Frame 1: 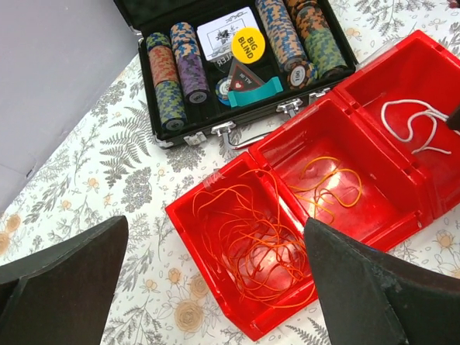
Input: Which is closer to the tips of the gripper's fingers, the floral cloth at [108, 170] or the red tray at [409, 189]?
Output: red tray
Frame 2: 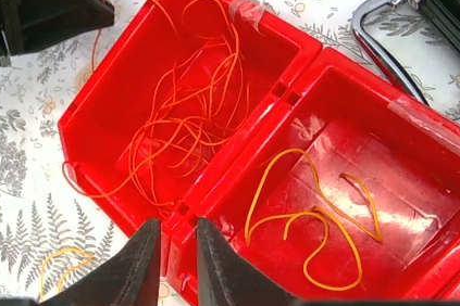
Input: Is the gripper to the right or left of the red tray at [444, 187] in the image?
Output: left
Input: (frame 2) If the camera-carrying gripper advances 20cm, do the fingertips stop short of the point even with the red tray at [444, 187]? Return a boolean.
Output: False
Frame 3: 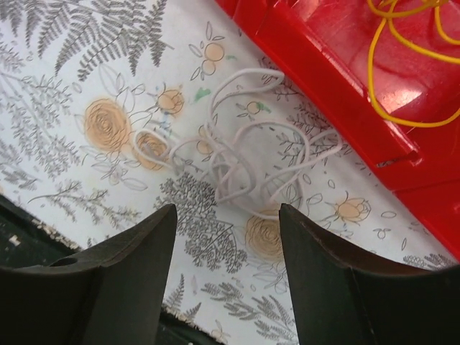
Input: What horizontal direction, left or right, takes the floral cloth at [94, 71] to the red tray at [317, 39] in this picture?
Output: right
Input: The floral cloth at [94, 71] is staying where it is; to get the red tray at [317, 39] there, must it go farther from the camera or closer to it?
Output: farther
